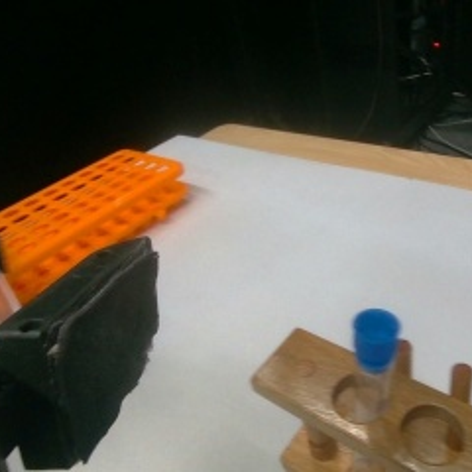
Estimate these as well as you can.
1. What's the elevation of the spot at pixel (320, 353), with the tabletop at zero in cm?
8.4 centimetres
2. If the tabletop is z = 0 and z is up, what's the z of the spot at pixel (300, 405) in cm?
8.3 centimetres
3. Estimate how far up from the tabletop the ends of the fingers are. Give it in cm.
16.2 centimetres
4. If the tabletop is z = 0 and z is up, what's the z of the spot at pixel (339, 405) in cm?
8.0 centimetres
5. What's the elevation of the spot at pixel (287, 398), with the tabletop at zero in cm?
8.3 centimetres
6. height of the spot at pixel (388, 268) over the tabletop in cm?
0.0 centimetres
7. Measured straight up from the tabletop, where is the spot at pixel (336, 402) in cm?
8.0 centimetres
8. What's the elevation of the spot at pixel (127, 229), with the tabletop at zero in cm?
1.9 centimetres
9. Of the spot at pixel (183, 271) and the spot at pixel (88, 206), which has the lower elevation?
The spot at pixel (183, 271)
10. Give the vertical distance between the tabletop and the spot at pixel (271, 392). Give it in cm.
8.2 centimetres
